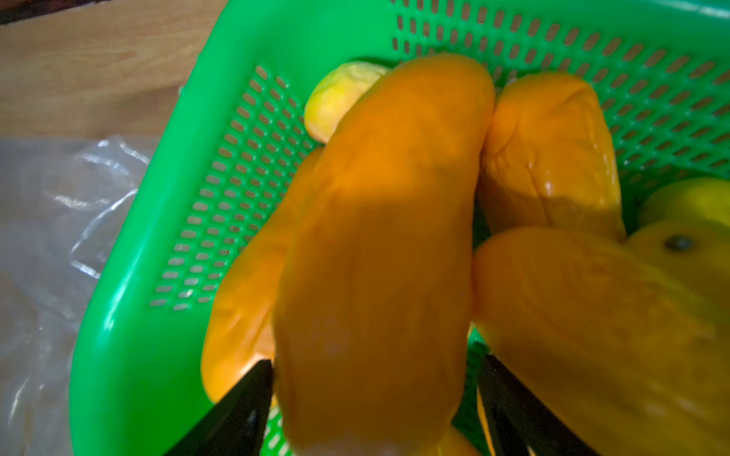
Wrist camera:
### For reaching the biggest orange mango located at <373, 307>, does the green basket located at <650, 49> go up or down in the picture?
down

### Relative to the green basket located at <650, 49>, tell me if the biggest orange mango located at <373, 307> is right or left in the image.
left

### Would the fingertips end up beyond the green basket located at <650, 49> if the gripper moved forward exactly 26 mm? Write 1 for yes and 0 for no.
0

